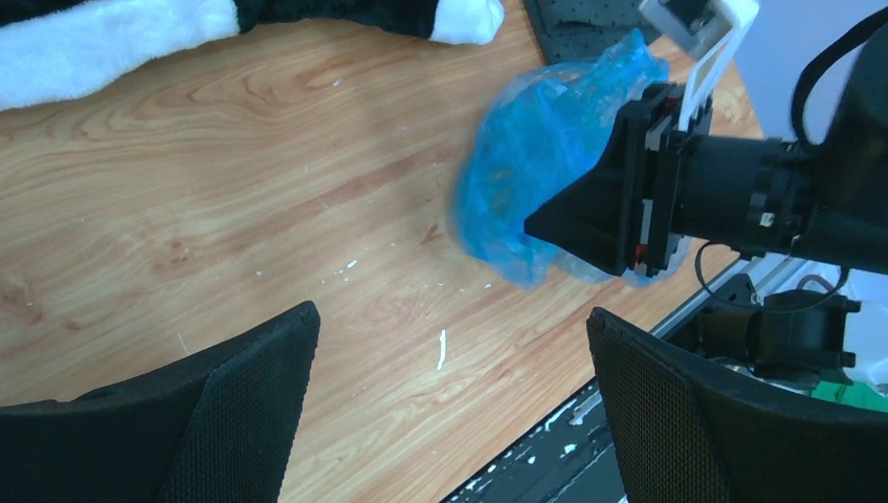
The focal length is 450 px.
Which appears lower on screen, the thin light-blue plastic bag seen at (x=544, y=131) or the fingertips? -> the fingertips
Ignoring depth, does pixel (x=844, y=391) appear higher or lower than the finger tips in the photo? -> lower
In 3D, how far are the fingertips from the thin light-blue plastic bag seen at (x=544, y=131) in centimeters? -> 24.2 centimetres
